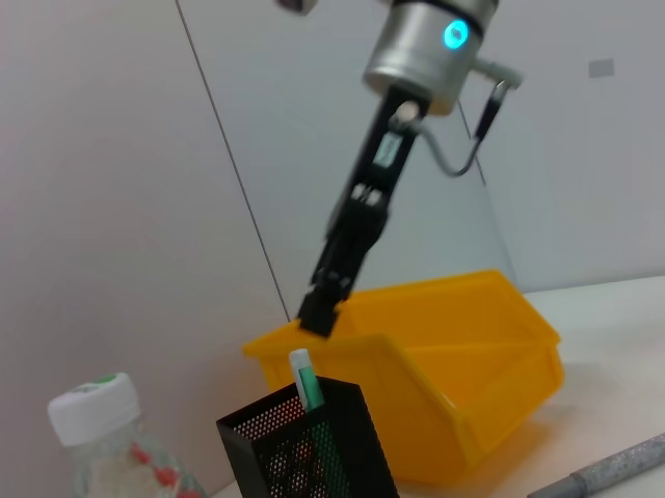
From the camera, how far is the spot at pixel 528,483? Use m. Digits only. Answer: 0.422
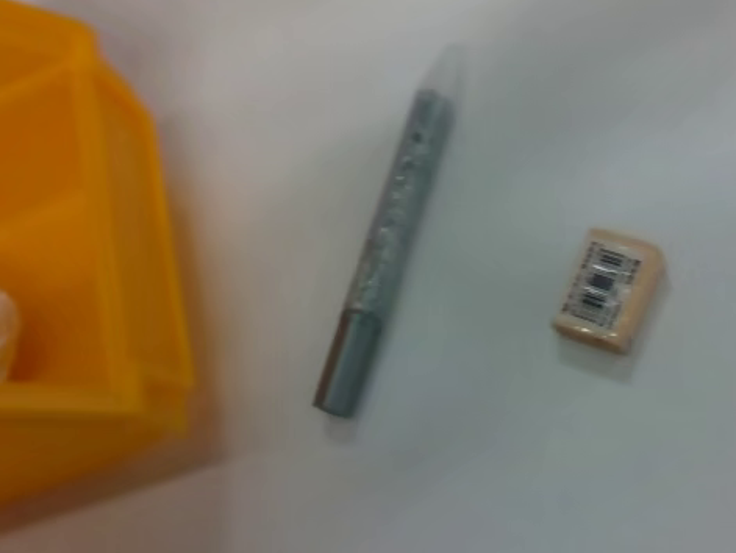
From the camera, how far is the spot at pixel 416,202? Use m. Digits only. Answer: 0.318
